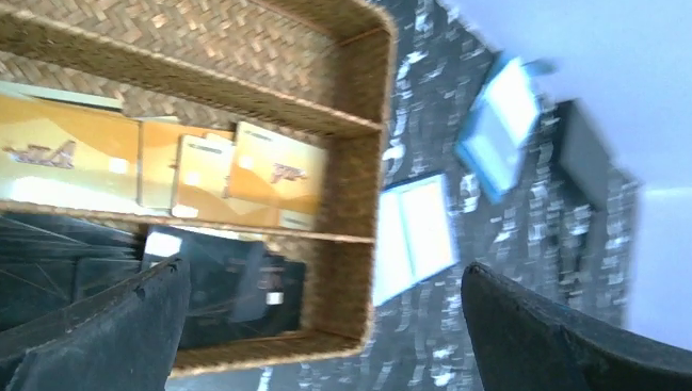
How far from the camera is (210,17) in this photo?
0.321 metres

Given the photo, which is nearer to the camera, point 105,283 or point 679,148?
point 105,283

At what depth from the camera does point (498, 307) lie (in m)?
0.118

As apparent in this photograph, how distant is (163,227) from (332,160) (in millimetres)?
153

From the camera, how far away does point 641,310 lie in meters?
0.858

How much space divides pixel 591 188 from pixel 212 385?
1.969ft

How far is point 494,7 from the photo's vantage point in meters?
0.499

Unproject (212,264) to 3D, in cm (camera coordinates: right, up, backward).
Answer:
(-9.0, -4.7, -30.7)

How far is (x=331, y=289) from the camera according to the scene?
0.372 metres

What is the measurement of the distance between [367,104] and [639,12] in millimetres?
311

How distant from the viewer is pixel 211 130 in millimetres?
312

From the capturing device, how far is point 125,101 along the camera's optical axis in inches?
11.11

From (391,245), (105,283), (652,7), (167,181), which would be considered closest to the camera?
(105,283)

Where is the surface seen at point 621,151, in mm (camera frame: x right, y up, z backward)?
(461, 73, -787)

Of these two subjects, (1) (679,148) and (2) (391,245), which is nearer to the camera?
(2) (391,245)

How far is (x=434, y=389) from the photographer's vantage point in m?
0.478

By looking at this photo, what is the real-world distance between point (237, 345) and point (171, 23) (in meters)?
0.219
